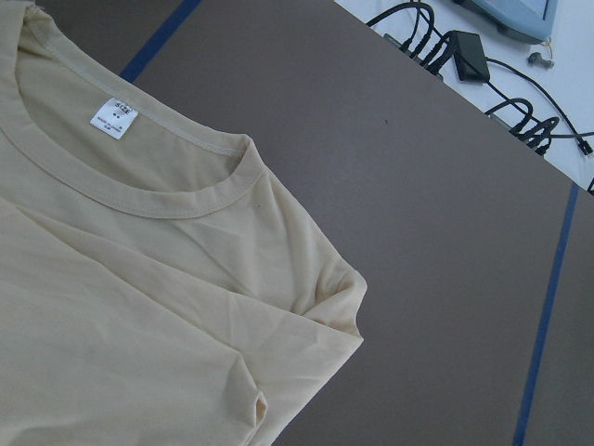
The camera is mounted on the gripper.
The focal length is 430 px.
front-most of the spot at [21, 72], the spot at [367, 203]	the spot at [21, 72]
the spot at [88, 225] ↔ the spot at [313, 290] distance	15.5 cm
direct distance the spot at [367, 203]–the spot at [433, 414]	16.7 cm
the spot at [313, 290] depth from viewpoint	31.3 cm
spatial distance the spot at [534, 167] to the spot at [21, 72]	44.5 cm
